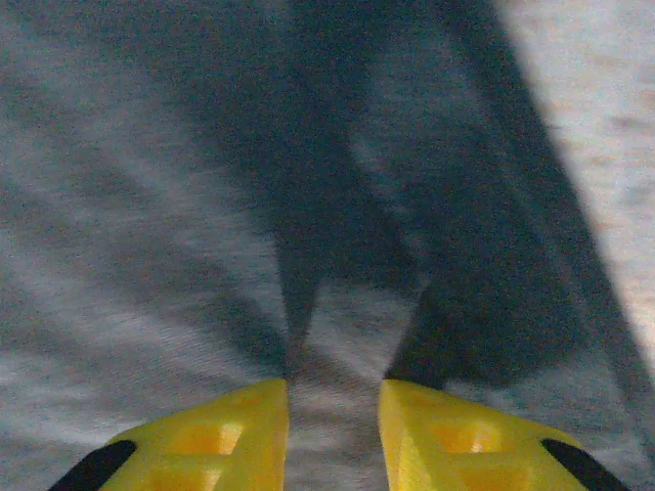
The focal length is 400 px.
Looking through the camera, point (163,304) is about 9.5 centimeters away.
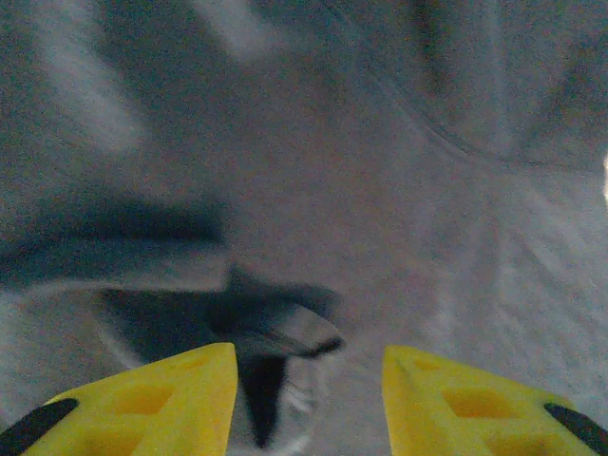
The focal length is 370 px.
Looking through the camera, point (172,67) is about 14.0 centimeters away.
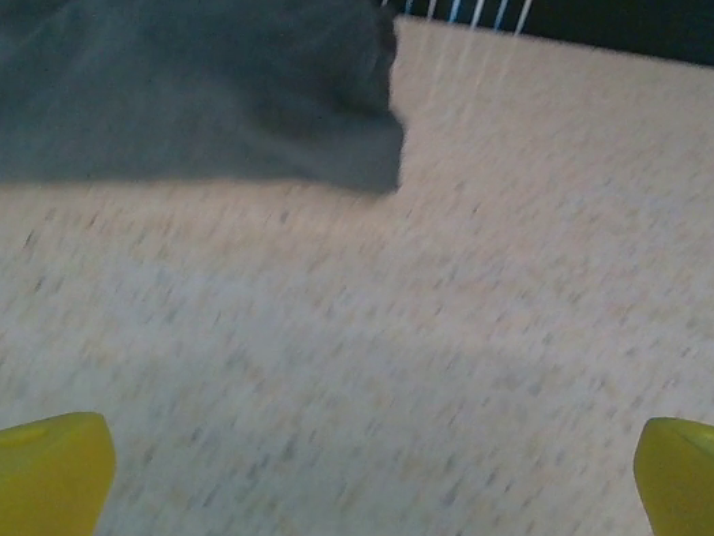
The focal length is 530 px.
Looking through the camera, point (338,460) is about 17.3 centimeters away.
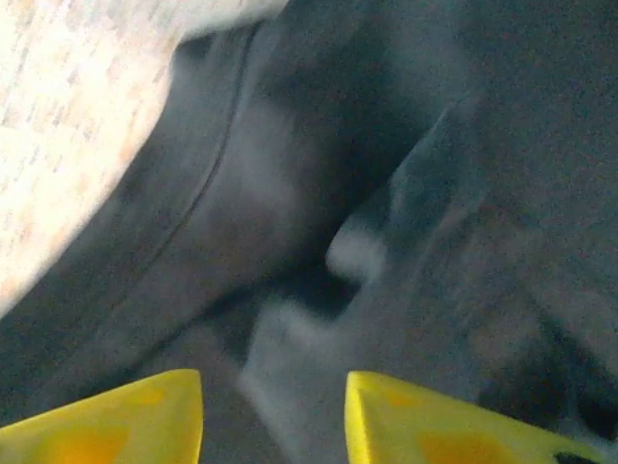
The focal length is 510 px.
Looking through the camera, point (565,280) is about 17.1 centimeters away.
